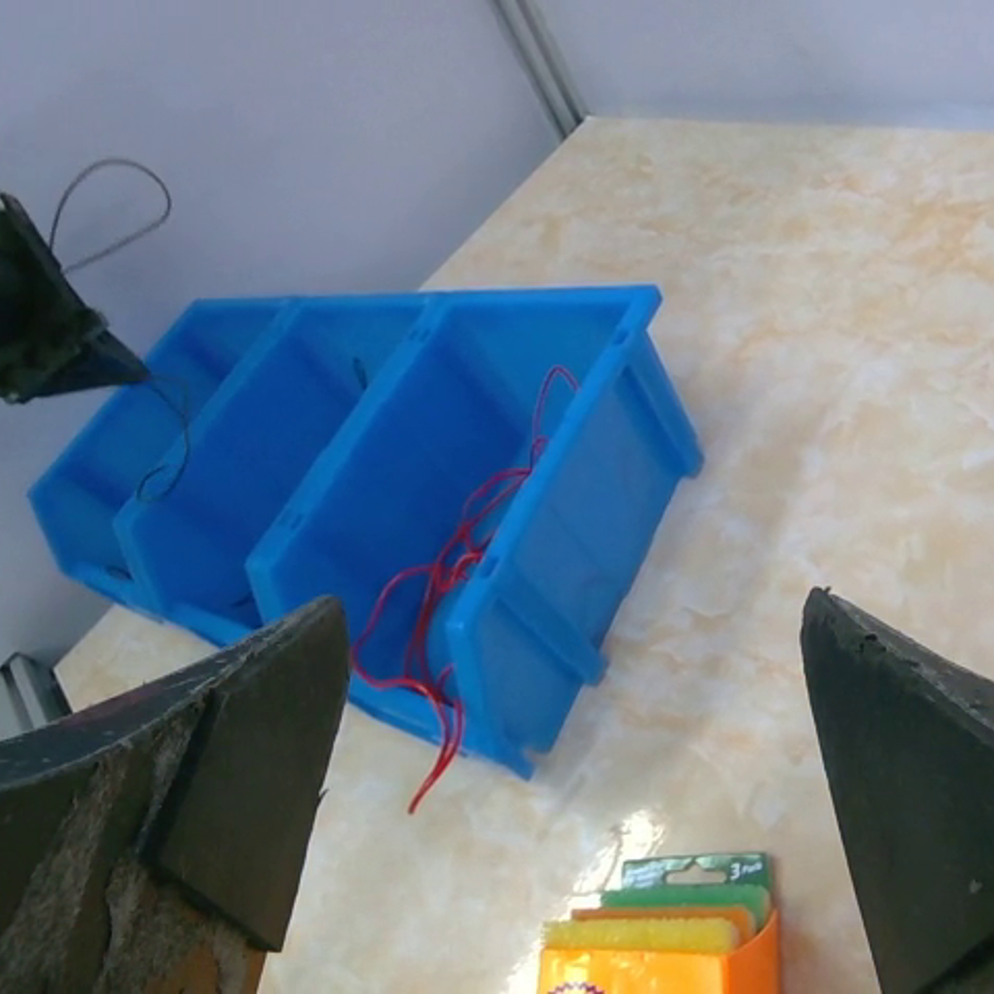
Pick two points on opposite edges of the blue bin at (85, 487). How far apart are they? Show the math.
True span: about 23.8 cm
Edge pixels: (78, 579), (201, 300)
Span in pixels = sqrt((201 - 78)^2 + (579 - 300)^2) = 305 px
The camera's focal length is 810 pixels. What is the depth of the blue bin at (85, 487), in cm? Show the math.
Depth = focal length * true span / span in pixels = 810 * 23.8 / 305 = 63.2 cm
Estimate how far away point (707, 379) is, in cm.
52.2
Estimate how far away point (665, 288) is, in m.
0.596
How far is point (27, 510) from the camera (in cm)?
64.7
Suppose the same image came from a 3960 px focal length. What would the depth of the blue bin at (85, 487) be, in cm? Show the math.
Depth = focal length * true span / span in pixels = 3960 * 23.8 / 305 = 309.0 cm
